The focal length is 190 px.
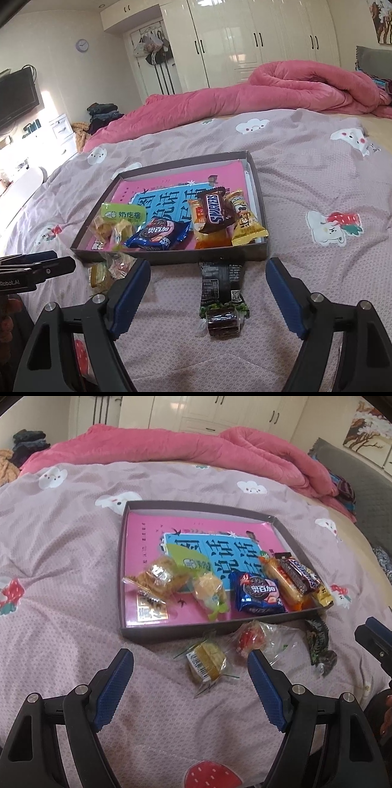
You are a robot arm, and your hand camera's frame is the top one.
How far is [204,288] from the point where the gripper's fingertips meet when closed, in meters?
0.060

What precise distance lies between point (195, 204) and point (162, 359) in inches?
8.09

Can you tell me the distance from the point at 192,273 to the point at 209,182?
0.595 ft

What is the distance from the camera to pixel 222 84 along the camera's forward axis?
2260 mm

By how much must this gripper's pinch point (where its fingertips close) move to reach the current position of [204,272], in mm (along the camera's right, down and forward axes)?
(-3, 30, 50)

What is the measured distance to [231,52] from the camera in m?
1.924

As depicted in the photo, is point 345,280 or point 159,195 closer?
point 345,280

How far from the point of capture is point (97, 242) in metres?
0.290

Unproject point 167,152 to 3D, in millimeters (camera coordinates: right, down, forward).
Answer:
(-78, -120, 499)

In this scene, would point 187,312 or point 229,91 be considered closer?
point 187,312

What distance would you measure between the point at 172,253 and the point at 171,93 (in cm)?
347.9

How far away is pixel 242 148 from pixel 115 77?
304.9 centimetres

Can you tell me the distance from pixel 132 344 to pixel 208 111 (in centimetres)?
79.3

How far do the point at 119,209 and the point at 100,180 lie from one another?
23.7 cm

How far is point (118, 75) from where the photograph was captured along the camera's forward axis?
2419 millimetres

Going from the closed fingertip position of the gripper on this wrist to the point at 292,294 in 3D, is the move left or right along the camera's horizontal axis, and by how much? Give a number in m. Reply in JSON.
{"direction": "right", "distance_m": 0.034}

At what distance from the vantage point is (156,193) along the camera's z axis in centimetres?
36.2

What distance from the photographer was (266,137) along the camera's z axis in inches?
15.65

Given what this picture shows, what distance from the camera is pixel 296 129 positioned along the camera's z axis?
1.388 feet

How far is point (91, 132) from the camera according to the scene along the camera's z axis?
65.38 inches

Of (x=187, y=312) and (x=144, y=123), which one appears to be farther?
(x=144, y=123)

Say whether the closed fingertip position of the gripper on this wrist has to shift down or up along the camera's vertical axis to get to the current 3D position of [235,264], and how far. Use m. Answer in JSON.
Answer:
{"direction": "down", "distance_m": 0.025}

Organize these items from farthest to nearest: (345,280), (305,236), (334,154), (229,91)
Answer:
(229,91), (334,154), (305,236), (345,280)

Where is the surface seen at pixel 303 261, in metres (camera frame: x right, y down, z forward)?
(0.116, 0.070, 0.166)

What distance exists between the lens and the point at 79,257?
0.256 m

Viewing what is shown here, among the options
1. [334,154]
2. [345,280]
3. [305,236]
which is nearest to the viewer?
[345,280]

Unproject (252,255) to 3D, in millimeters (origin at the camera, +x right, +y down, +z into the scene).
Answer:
(62, 66, 191)
